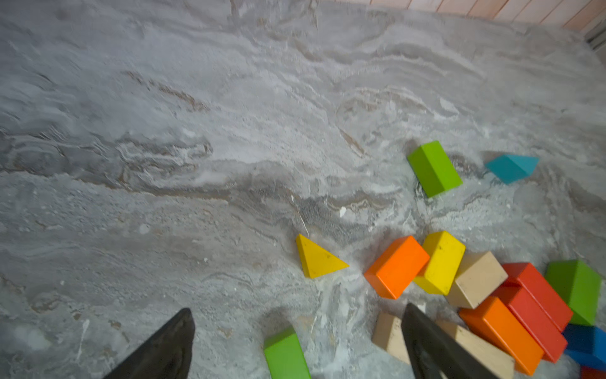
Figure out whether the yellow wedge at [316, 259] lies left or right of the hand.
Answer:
right
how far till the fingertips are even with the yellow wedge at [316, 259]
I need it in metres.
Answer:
0.091
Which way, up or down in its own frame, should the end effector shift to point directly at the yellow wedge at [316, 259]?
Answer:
down
